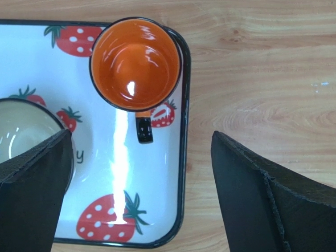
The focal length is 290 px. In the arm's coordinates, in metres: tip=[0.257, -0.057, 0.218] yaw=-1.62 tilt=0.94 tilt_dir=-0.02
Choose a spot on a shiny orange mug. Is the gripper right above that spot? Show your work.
Shiny orange mug: pixel (136, 64)
Spot straight below the gripper: (148, 132)
Gap right in the image ≈ -0.017 m
Gap up in the image ≈ 0.079 m
Image right, in the arm's axes = (cos(yaw), sin(yaw)) = (cos(-1.62), sin(-1.62)) = (-0.049, -0.999)
Image up, in the arm's axes = (-sin(yaw), cos(yaw)) = (0.999, -0.049)
Move = gap right × image right + gap up × image up = -0.017 × (-0.049, -0.999) + 0.079 × (0.999, -0.049) = (0.080, 0.013) m
Target = tip + move = (0.257, -0.057) + (0.080, 0.013) = (0.337, -0.044) m
Length of the move = √(0.080² + 0.013²) = 0.081 m
Lined up (within 0.02 m)? 0.081 ≥ 0.02, so no
